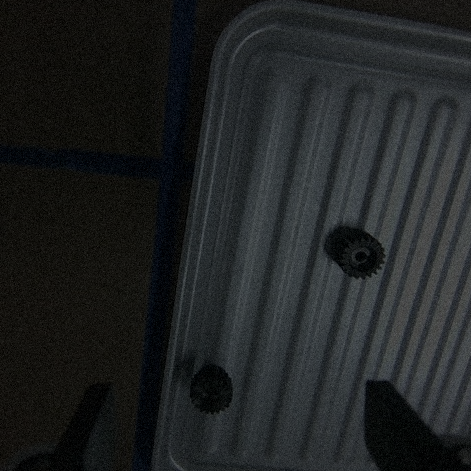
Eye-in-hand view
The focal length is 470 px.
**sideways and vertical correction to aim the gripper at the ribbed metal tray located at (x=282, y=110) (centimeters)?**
2.4 right, 10.5 up

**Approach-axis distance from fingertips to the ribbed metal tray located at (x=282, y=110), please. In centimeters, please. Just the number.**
6.4

